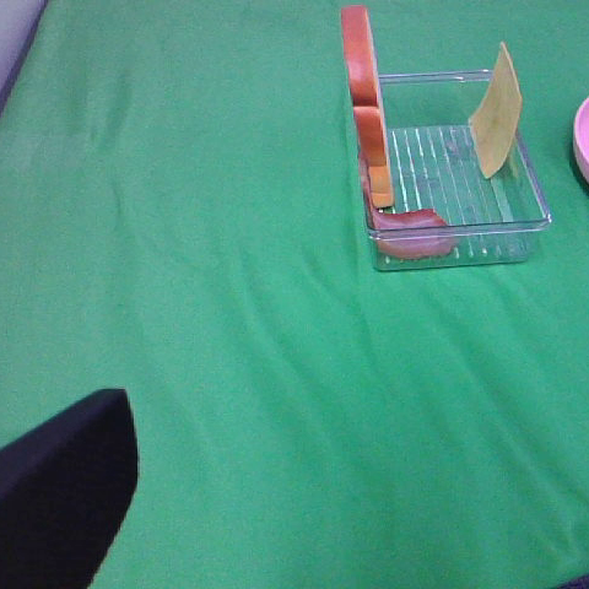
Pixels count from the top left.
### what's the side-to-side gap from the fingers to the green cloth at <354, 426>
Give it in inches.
I need to move sideways to line up with the green cloth at <354, 426>, and the move is 0.5 in to the left.

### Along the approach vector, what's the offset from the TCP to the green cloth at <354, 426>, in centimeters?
Projected onto the approach axis, the distance from the fingertips to the green cloth at <354, 426> comes to 21.8 cm.

